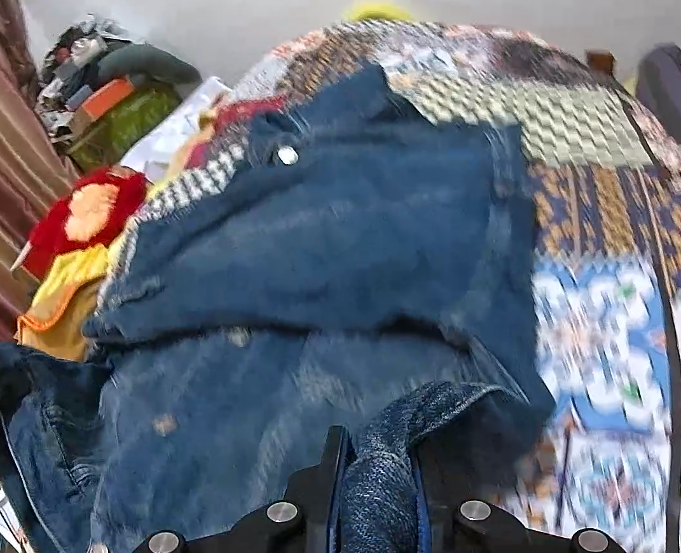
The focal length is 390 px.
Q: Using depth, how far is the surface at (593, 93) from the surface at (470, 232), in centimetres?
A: 35.1
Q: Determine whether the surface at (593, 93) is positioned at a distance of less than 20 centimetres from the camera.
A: no
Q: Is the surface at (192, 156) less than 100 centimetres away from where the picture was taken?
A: yes
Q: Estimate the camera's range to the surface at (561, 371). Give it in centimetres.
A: 20.4
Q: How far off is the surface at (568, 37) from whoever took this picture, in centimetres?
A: 109.4
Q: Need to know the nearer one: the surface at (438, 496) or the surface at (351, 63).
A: surface at (438, 496)
